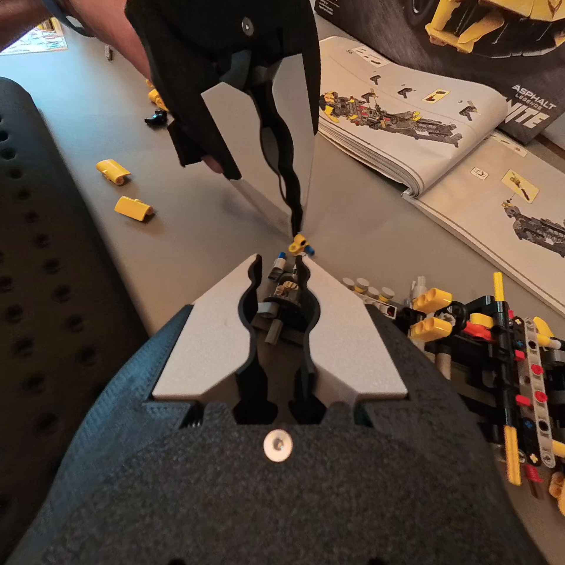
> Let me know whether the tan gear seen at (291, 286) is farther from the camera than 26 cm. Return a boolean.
False
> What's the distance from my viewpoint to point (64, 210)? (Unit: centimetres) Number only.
16.5
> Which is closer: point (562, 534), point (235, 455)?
point (235, 455)
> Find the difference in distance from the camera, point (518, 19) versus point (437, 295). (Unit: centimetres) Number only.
13.3
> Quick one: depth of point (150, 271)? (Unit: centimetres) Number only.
17.4
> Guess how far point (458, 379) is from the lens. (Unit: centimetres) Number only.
16.7
